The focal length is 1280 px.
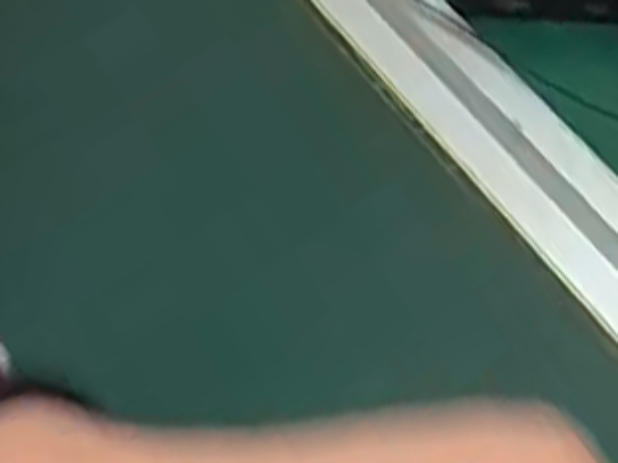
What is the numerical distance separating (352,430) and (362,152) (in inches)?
18.72

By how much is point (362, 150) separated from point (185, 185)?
0.399 feet

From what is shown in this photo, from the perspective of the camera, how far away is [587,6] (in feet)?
1.547

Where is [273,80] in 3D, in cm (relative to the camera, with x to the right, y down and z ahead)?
(-1.7, -7.1, 60.4)

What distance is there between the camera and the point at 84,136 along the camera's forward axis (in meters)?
0.564

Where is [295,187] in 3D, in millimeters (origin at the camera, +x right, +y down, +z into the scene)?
(-7, -23, 682)

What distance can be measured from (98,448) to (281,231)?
472 mm

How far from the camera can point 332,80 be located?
64.0cm

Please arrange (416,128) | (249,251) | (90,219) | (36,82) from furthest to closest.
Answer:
(249,251), (90,219), (36,82), (416,128)

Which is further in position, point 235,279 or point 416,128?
point 235,279

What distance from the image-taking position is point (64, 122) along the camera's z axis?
559 millimetres

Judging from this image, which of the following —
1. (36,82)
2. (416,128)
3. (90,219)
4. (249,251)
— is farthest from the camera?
(249,251)

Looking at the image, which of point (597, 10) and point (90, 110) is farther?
point (90, 110)

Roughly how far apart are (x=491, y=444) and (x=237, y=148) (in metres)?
0.406

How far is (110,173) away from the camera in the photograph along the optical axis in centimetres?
58.8

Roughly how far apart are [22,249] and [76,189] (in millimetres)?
40

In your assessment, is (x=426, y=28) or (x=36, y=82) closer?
(x=426, y=28)

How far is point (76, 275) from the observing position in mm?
630

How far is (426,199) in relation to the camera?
2.552 ft

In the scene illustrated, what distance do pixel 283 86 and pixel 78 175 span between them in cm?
10.3

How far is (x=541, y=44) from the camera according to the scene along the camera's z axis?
48.3cm

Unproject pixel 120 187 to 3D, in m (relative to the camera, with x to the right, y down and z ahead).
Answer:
(-0.084, -0.020, 0.598)

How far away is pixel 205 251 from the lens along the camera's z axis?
674 mm
